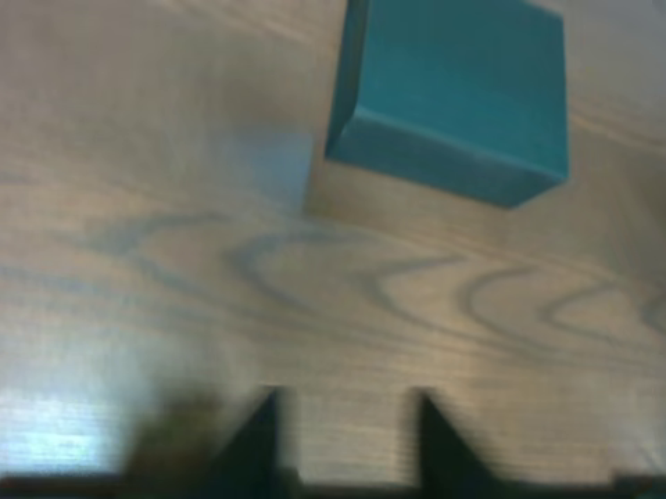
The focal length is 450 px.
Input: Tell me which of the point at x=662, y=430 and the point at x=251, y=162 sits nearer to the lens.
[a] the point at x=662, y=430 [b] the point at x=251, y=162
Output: [b]
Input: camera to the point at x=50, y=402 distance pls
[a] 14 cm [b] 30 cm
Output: [b]
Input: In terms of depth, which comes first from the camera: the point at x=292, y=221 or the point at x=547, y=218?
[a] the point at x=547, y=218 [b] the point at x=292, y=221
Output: [b]
